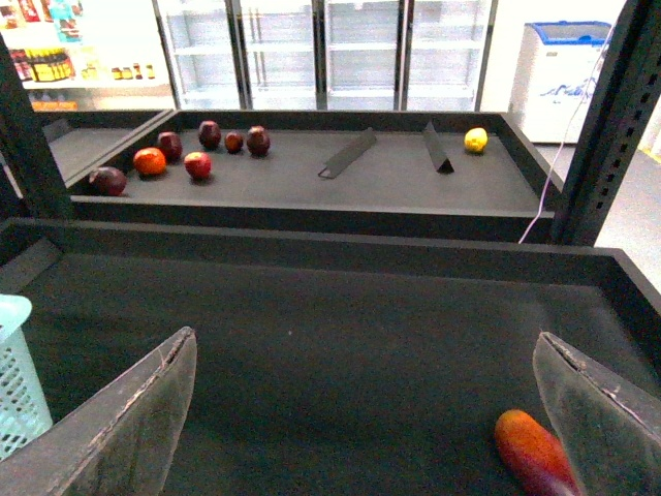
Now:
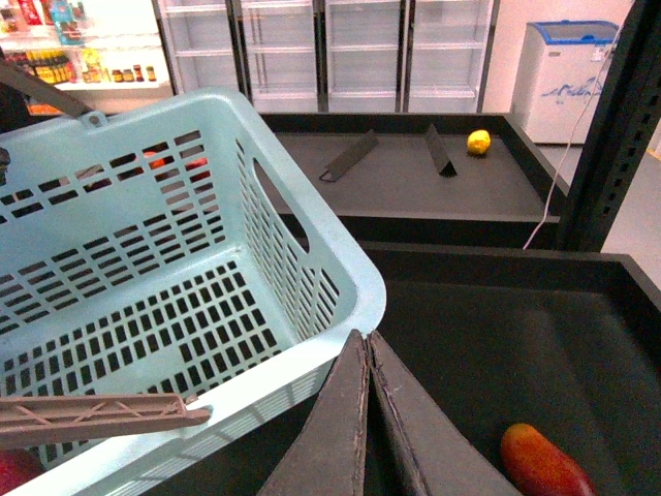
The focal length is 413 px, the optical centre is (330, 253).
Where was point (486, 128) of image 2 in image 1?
[484, 127]
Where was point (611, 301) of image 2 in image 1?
[604, 294]
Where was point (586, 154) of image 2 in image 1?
[579, 151]
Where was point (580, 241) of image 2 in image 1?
[574, 235]
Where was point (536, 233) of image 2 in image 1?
[531, 227]
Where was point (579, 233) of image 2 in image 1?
[573, 227]
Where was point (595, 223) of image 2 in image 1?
[588, 218]
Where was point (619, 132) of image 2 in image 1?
[611, 128]
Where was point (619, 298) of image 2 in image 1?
[611, 290]
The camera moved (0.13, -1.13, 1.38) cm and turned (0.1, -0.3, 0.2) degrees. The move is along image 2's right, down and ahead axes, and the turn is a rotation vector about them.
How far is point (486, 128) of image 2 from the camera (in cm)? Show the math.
Match in image 1: (484, 127)
Lens distortion: small
Without the rotation = (484, 127) rotated by (-0.1, 0.3, -0.2) degrees = (486, 127)
Shift in y = 127 - 128 = -1 px, too small to triangulate
Depth: about 126.1 cm
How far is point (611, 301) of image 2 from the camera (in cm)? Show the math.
Match in image 1: (604, 294)
Lens distortion: small
Without the rotation = (604, 294) rotated by (-0.1, 0.3, -0.2) degrees = (607, 294)
Shift in y = 294 - 301 = -7 px, too small to triangulate
Depth: about 68.3 cm
